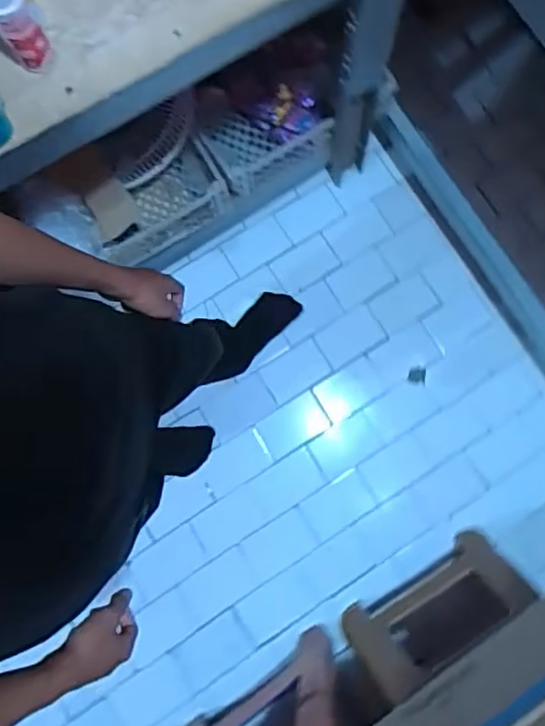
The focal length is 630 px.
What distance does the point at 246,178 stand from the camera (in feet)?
4.054

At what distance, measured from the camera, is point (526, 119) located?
146.7 cm

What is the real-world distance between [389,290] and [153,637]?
88.7 cm

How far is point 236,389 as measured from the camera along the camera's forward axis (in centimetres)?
142.6

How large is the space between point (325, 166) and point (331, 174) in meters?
0.024

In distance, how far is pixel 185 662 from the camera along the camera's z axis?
4.507ft

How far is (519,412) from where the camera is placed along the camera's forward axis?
1.393 metres

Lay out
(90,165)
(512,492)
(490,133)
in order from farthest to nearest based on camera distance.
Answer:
(490,133)
(512,492)
(90,165)

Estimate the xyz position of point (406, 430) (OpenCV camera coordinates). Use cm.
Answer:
(29.5, 14.2, 140.8)

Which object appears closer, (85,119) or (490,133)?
(85,119)

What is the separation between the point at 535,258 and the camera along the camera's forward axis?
1.515 meters

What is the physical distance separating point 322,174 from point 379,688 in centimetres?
106.3

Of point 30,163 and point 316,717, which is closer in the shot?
point 30,163

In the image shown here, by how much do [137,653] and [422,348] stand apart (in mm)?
867

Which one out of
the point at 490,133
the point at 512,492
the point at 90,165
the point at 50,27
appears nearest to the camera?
the point at 50,27

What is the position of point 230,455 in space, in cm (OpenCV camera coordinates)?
(-9.0, 19.4, 141.6)

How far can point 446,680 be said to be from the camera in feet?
3.000

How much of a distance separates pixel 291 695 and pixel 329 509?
37.0 centimetres

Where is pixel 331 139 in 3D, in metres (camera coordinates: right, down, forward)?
(0.123, -0.470, 1.279)

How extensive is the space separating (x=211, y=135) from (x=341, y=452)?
74.5cm

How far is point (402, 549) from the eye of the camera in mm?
1374

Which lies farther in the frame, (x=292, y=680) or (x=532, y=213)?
(x=532, y=213)

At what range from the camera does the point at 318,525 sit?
1404 millimetres
